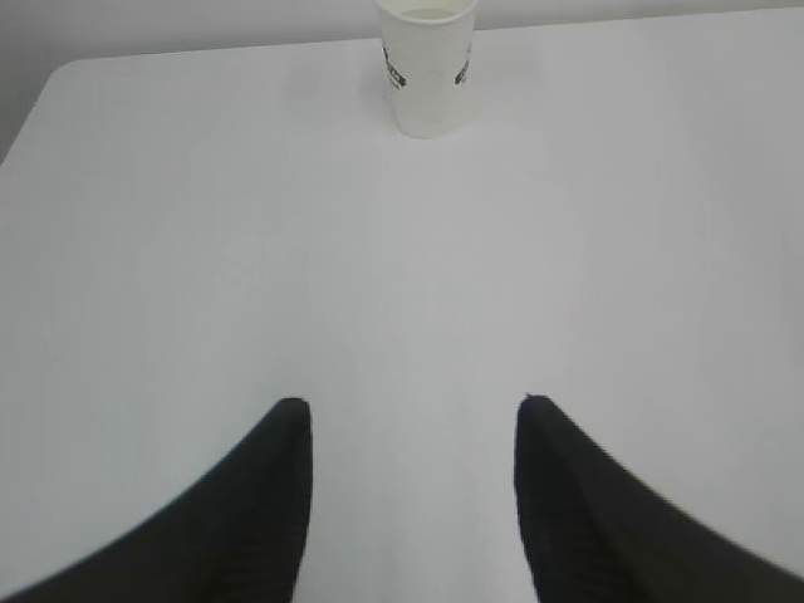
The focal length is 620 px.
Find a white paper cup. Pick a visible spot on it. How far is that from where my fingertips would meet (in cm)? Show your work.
Where the fingertips would meet: at (413, 443), depth ≈ 12.0 cm
White paper cup: at (425, 32), depth ≈ 43.6 cm
Forward = object depth - fingertip depth = 43.6 - 12.0 = 31.6 cm
Right of the fingertips ≈ 1.4 cm
Down from the fingertips ≈ -20.7 cm
Straight-line distance = sqrt(forward^2 + right^2 + down^2) = sqrt(31.6^2 + 1.4^2 + (-20.7)^2) = 37.8 cm
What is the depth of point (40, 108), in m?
0.590
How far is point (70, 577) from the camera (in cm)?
6.5
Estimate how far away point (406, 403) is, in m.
0.366
